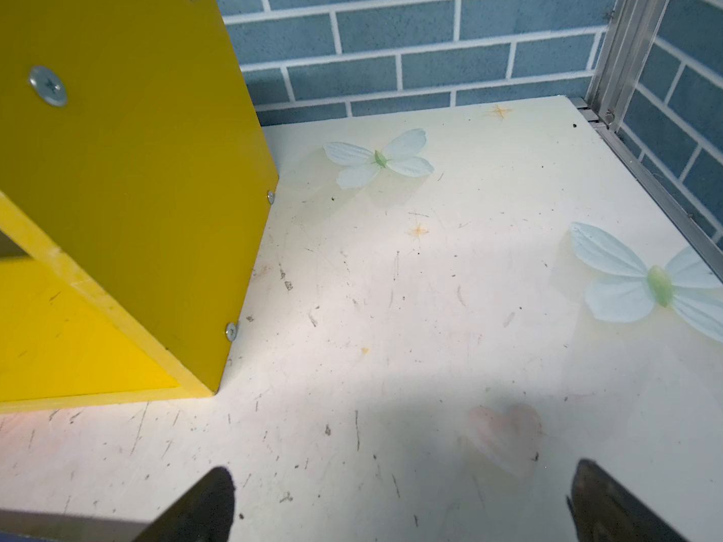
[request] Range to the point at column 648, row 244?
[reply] 22.5 cm
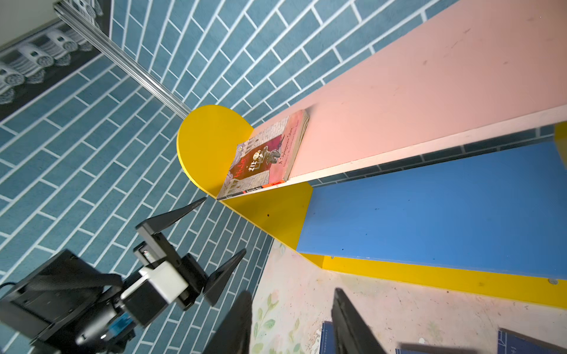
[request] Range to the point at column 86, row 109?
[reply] 57.2 cm
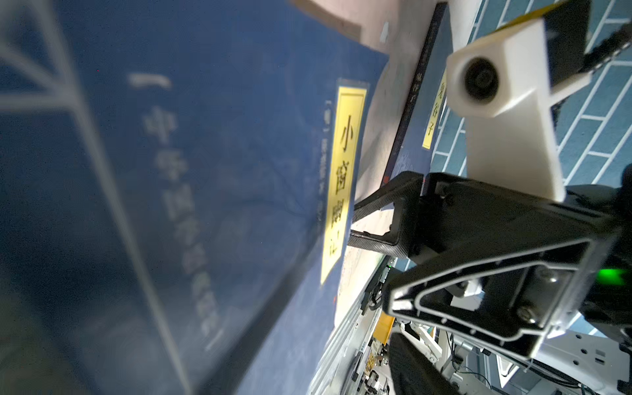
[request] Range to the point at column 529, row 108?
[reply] 9.3 cm
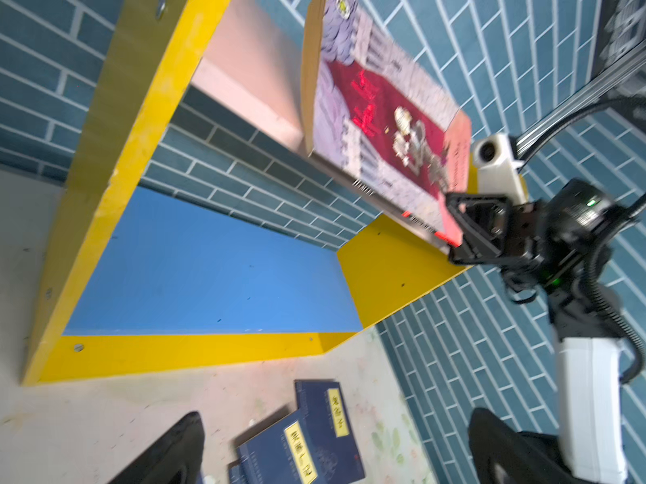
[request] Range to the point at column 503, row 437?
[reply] 7.4 cm
